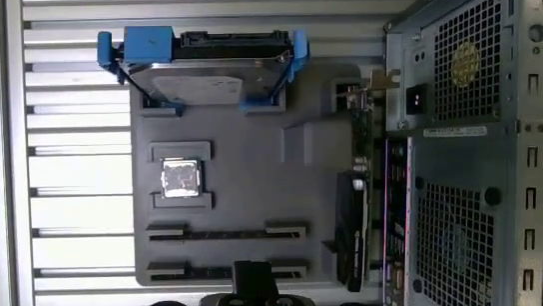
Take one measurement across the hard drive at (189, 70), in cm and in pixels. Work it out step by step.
Physical span ≈ 11.4 cm
Edges: (105, 68), (293, 74)
Span in pixels = √((293 - 105)² + (74 - 68)²) = 188 px
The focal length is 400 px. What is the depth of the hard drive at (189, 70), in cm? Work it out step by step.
Depth = focal length · physical span / span in pixels = 400 · 11.4 / 188 = 24.3 cm
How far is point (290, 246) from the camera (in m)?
0.37
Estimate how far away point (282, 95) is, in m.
0.33
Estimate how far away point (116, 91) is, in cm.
37.3
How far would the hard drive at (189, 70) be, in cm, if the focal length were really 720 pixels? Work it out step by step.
Depth = focal length · physical span / span in pixels = 720 · 11.4 / 188 = 43.7 cm
